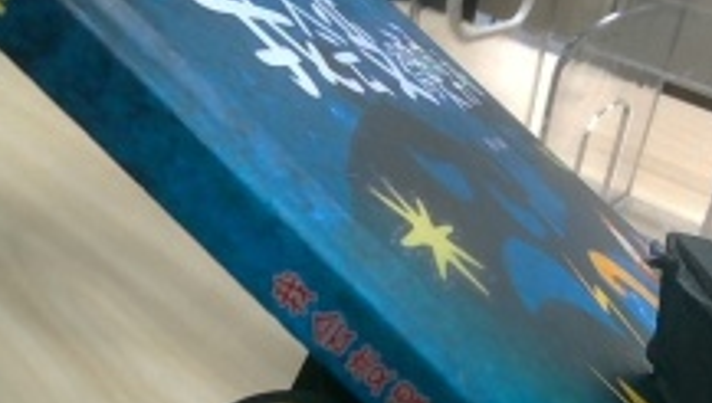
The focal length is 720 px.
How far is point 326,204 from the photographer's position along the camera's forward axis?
0.240 ft

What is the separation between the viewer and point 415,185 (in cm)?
9.7

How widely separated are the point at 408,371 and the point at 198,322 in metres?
0.26

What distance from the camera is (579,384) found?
0.264 feet

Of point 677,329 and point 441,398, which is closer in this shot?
point 441,398

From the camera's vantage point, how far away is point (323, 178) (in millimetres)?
77

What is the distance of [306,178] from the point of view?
7.5 centimetres

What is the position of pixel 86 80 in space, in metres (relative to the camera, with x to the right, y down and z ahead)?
(-0.024, -0.011, 0.070)

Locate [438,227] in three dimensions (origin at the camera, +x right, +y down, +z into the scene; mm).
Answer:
(11, 3, 90)

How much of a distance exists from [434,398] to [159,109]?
35mm

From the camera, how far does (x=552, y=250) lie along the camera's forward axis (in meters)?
0.14

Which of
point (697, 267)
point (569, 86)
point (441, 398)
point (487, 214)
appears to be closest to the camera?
point (441, 398)

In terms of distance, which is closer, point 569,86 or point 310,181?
point 310,181

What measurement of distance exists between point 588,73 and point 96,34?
28.1 cm

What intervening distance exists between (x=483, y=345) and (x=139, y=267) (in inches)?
11.35

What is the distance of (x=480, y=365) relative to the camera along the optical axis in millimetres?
68

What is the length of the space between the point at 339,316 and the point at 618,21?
0.957ft

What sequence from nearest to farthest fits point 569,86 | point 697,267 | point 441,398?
point 441,398
point 697,267
point 569,86

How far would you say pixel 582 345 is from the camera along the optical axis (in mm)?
91

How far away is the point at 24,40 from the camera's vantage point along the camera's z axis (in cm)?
7.2

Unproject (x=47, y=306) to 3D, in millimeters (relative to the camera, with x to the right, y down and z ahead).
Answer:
(-122, 43, 310)

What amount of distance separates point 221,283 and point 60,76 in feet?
0.88
